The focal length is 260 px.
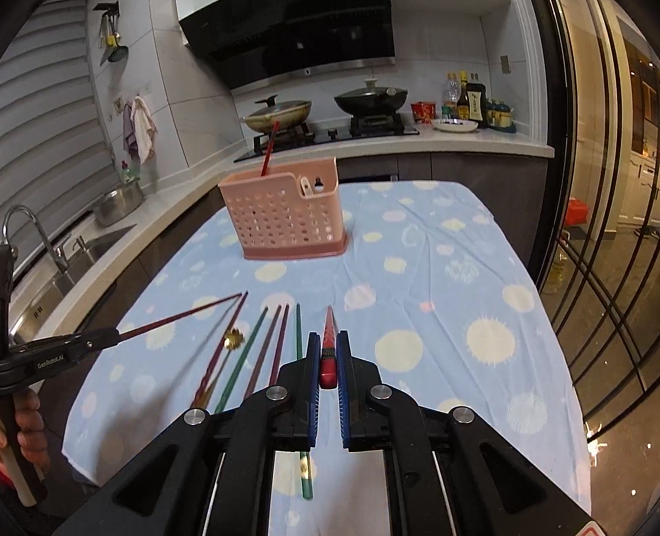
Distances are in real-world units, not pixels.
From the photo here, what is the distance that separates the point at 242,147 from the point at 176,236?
87.5 cm

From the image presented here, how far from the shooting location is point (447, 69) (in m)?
1.010

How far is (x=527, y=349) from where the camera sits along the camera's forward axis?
0.742 feet

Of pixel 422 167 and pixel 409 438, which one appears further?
pixel 422 167

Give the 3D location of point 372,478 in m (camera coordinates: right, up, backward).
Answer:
(0.035, -0.172, -0.165)

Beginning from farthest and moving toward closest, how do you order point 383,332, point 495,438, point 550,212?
1. point 550,212
2. point 383,332
3. point 495,438

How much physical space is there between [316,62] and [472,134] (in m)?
0.830

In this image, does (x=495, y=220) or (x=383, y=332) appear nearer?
(x=383, y=332)

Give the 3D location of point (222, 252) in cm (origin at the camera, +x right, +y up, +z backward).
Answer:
(-21.5, 3.1, -50.3)

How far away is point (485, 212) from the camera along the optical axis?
47.3 centimetres

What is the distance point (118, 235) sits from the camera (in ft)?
2.115

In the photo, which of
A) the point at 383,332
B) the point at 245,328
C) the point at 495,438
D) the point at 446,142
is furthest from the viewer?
the point at 446,142

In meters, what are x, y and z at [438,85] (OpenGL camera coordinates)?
(0.575, 0.973, -1.079)

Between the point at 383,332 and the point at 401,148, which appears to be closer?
the point at 383,332

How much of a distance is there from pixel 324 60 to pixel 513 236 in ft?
3.999

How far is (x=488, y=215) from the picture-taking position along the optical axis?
46.1cm

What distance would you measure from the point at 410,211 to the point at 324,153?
487mm

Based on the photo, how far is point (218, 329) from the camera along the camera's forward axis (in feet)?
1.103

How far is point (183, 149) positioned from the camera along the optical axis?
0.901 metres

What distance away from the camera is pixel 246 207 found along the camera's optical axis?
0.400 metres

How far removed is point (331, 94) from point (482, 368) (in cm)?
143.0

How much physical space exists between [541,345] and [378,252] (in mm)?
276

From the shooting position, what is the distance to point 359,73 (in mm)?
1114
